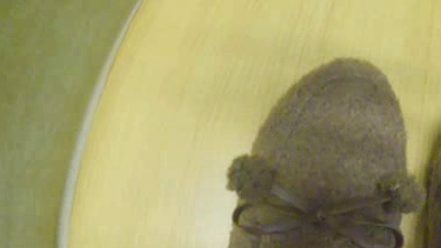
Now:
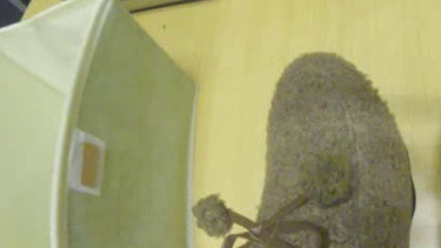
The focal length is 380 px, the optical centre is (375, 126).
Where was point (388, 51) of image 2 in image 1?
[390, 17]
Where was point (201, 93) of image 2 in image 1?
[146, 1]
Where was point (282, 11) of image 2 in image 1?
out of view
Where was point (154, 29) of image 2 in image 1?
out of view
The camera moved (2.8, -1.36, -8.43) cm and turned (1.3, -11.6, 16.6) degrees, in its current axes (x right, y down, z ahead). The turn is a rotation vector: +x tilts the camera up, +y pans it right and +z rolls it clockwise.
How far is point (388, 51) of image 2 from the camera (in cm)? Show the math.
Match in image 1: (390, 17)
Lens distortion: too large to triangulate
Depth ≈ 36.6 cm
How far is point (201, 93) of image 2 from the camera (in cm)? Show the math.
Match in image 1: (146, 1)
Lens distortion: too large to triangulate
Depth ≈ 35.4 cm
